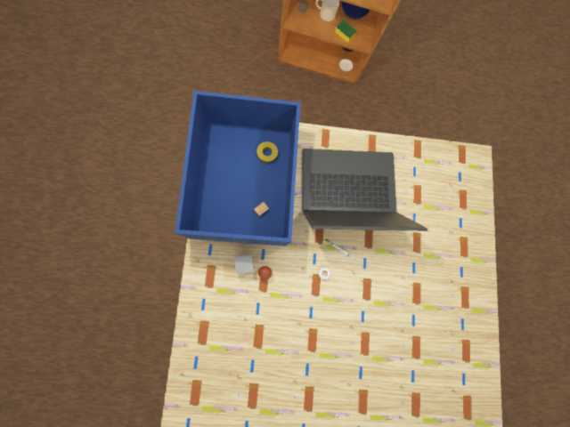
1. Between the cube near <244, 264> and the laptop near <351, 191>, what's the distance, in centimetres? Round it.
42 cm
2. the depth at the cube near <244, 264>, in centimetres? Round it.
90 cm
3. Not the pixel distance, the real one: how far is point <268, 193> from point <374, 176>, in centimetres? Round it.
36 cm
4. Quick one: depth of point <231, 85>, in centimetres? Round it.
186 cm
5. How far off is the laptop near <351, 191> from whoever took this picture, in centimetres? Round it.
100 cm
